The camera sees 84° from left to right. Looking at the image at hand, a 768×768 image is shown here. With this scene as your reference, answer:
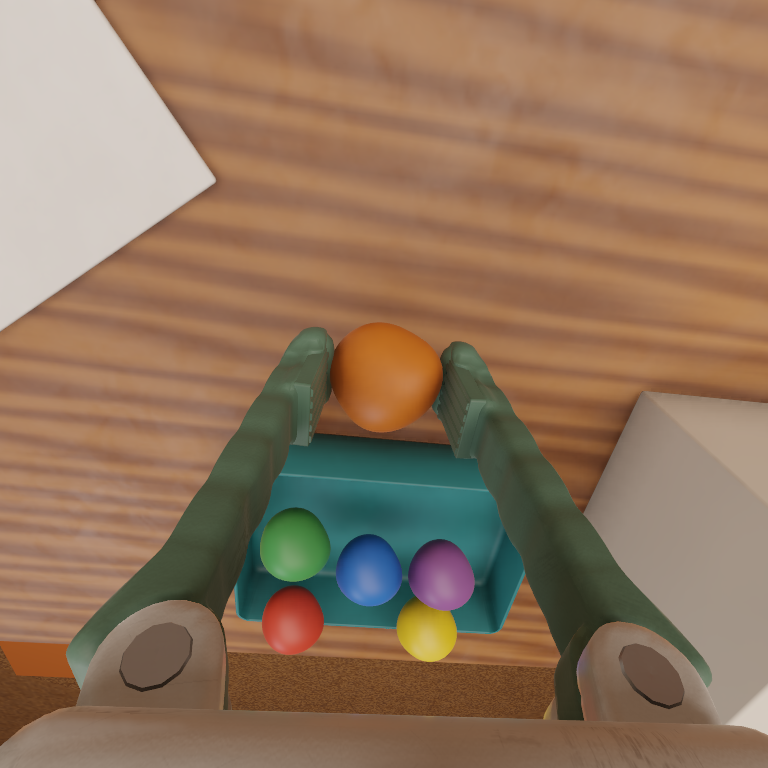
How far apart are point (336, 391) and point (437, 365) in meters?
0.04

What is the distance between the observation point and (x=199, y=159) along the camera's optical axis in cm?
22.5

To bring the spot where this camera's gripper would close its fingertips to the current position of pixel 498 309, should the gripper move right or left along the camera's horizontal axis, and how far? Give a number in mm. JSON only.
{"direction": "right", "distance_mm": 73}

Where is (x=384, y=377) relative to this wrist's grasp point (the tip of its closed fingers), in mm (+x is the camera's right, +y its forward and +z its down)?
(0, -24, 3)

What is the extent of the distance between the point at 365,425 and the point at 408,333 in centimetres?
3.9

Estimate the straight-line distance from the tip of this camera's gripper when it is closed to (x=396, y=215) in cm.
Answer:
11.4

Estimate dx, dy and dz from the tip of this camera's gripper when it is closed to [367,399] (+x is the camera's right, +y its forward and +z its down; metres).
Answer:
(-0.006, -0.021, 0.011)

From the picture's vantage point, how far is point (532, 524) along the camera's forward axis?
4.23 inches

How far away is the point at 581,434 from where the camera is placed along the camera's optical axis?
322 mm

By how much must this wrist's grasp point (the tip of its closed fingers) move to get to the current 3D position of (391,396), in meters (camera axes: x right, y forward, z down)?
(0.002, -0.024, 0.009)

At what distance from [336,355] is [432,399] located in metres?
0.04

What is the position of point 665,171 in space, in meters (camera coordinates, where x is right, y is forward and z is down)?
(0.156, 0.235, -0.118)

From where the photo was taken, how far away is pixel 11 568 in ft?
1.26

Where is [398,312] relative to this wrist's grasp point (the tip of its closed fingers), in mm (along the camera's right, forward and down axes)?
(9, 95, -41)

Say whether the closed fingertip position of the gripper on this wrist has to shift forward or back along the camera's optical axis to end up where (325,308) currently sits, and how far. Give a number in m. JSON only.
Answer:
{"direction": "forward", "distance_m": 0.093}

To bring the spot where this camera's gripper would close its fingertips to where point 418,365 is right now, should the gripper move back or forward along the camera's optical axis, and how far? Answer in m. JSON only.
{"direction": "back", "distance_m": 0.023}

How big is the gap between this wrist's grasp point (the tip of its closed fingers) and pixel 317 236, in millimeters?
115

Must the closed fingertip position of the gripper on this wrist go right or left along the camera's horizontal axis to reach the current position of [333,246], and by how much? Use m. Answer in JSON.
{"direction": "left", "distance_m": 0.030}

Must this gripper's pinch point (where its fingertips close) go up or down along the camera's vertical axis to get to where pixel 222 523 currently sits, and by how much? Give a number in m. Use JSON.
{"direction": "down", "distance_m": 0.034}

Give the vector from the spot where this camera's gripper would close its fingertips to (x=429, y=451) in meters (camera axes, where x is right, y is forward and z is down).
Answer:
(0.033, 0.132, 0.054)
